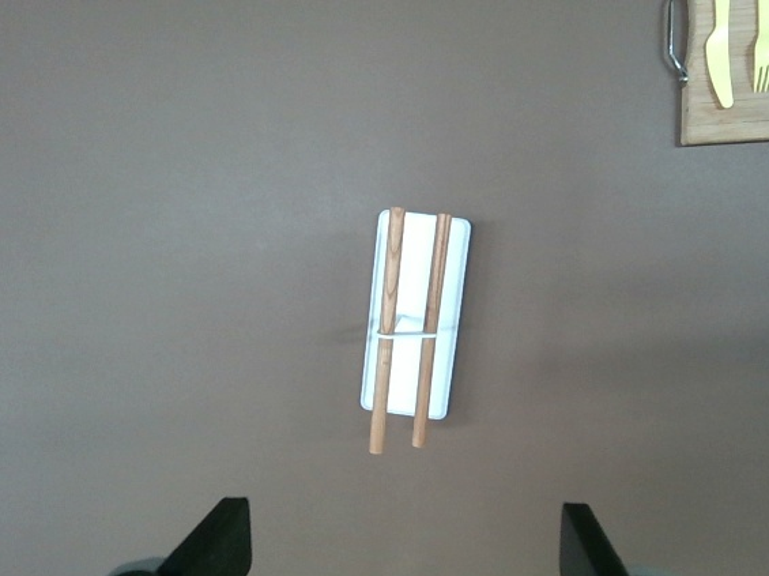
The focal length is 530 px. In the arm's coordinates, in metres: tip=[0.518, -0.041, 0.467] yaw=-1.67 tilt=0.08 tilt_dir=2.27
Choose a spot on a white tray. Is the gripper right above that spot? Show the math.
White tray: at (415, 313)
Where the gripper would land: (452, 329)
Offset right in the picture ≈ -0.037 m
Offset up in the picture ≈ 0.025 m
Picture right, in the arm's axes = (cos(yaw), sin(yaw)) = (cos(-1.67), sin(-1.67)) = (-0.099, -0.995)
Picture up, in the arm's axes = (-sin(yaw), cos(yaw)) = (0.995, -0.099)
Move = offset right × picture right + offset up × picture up = -0.037 × (-0.099, -0.995) + 0.025 × (0.995, -0.099) = (0.029, 0.034) m
Target = tip + move = (0.518, -0.041) + (0.029, 0.034) = (0.547, -0.007) m
Length of the move = √(0.029² + 0.034²) = 0.045 m
Lined up (within 0.02 m)? 0.045 ≥ 0.02, so no
